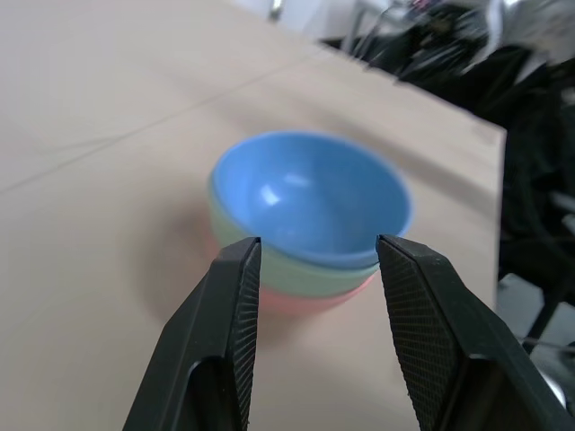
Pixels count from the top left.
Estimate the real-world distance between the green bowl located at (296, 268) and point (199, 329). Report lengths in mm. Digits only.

144

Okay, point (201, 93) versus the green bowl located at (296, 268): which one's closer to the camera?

green bowl located at (296, 268)

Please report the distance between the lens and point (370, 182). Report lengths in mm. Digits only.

285

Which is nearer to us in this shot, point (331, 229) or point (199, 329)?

point (199, 329)

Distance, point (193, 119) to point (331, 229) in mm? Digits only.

247

